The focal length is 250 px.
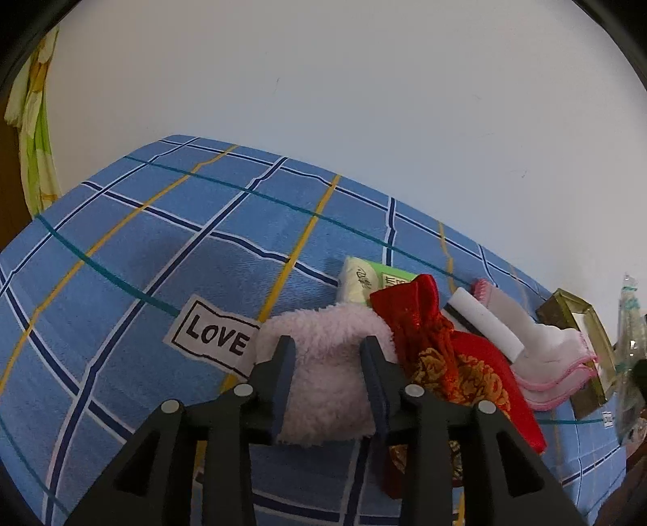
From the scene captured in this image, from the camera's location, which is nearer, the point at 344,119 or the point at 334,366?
the point at 334,366

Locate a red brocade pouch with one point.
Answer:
(429, 324)

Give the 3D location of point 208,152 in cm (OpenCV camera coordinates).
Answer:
(-15.5, -16.3, 27.5)

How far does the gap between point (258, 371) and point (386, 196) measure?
290mm

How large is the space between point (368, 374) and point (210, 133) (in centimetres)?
37.4

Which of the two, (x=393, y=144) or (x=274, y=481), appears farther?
(x=393, y=144)

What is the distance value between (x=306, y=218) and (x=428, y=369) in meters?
0.176

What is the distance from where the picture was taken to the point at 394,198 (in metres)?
0.317

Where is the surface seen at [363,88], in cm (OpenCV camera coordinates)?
(4.6, -22.1, 23.0)

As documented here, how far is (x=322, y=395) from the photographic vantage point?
0.099 m

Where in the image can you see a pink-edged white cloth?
[554,364]

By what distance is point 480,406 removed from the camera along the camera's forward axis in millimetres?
62

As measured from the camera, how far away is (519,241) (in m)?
0.292

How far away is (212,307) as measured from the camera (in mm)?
140

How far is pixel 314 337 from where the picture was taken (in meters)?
0.116

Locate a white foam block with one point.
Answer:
(485, 324)

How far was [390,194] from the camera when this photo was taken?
1.038 feet

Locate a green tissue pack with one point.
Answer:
(364, 279)

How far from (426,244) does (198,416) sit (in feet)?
0.890

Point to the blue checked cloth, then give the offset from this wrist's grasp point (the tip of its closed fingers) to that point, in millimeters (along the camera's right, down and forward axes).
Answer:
(154, 251), offset (-127, -52, 21)

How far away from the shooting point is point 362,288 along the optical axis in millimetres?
156
